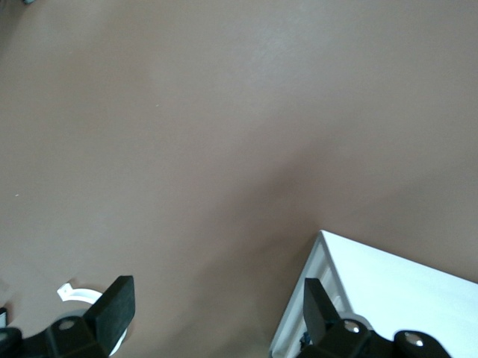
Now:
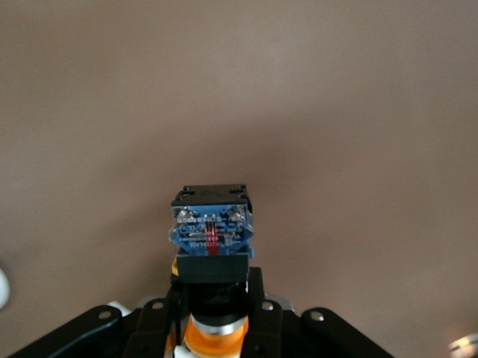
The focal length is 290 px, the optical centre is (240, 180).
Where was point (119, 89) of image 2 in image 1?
[153, 90]
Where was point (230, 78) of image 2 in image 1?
[254, 33]
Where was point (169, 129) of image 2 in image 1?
[212, 111]
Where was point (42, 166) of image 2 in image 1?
[110, 192]
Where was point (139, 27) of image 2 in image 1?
[150, 22]
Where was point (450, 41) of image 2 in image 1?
out of view
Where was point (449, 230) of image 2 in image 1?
out of view
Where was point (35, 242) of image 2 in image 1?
[127, 267]
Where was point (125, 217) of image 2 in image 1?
[200, 216]
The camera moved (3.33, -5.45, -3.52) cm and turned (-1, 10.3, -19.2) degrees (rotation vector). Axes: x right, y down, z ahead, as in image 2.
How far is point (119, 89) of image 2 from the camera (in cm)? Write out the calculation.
In image 1: (153, 90)
Lens distortion: small
With the camera's turn undone = (153, 90) rotated by (1, -10.3, 19.2) degrees = (132, 44)
Disparity in y = 44 − 89 = -45 px
Pixels from centre = 44 − 180 = -136 px
Depth = (focal length × move down − pixels from centre × move ahead) ÷ disparity = (290 × (-5.45) − (-136) × (-3.52)) ÷ (-45) = (-1580.5 − 478.72) ÷ (-45) = -2059.22 ÷ (-45) = 45.8 cm
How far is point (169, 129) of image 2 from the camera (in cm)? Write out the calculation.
In image 1: (212, 111)
Lens distortion: small
With the camera's turn undone = (212, 111) rotated by (1, -10.3, 19.2) degrees = (185, 89)
Disparity in y = 89 − 129 = -40 px
Pixels from centre = 89 − 180 = -91 px
Depth = (focal length × move down − pixels from centre × move ahead) ÷ disparity = (290 × (-5.45) − (-91) × (-3.52)) ÷ (-40) = (-1580.5 − 320.32) ÷ (-40) = -1900.82 ÷ (-40) = 47.5 cm
